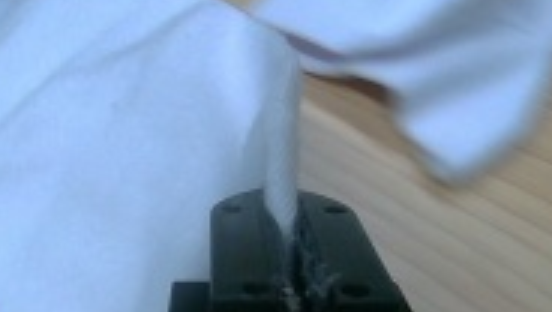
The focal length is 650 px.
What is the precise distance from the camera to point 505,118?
0.603ft

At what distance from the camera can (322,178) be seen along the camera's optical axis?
0.181 meters

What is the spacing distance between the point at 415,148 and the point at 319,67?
0.036 meters

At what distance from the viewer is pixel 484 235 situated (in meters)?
0.171

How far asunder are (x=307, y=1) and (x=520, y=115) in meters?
0.067

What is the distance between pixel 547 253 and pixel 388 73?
0.201ft

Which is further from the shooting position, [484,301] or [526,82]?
[526,82]

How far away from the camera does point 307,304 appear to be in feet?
0.271

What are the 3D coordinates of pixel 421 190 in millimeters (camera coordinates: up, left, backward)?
(-10, -38, -179)

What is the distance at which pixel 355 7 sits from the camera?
19.5 centimetres

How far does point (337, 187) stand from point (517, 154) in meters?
0.050

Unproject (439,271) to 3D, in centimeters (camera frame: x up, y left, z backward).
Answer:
(-2.9, -4.0, -16.5)

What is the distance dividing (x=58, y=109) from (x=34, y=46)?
2.6cm

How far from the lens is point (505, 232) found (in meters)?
0.171

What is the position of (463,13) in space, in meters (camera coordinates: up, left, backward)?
(0.038, -0.050, -0.185)

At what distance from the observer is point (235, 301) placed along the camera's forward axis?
0.246 feet

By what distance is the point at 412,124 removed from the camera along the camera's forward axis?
0.183 m

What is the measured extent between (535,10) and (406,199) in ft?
0.217

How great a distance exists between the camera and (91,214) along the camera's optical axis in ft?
0.525
